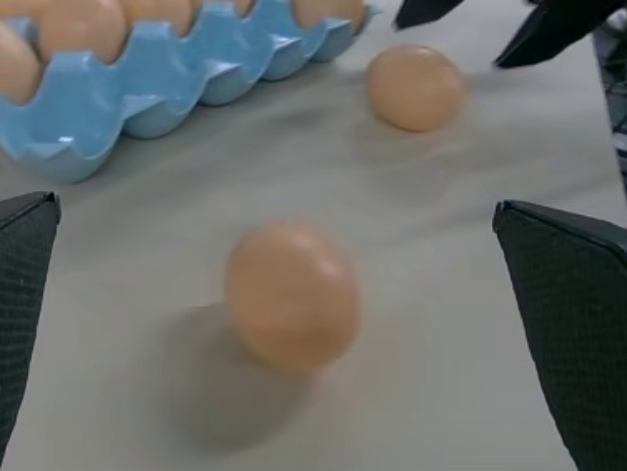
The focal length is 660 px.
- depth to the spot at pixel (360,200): 10.6 inches
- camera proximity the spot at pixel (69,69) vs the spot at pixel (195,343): The spot at pixel (195,343)
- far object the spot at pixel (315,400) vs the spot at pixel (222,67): The spot at pixel (222,67)
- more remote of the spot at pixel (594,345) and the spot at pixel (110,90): The spot at pixel (110,90)
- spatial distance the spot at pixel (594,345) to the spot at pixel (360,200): 7.5 inches
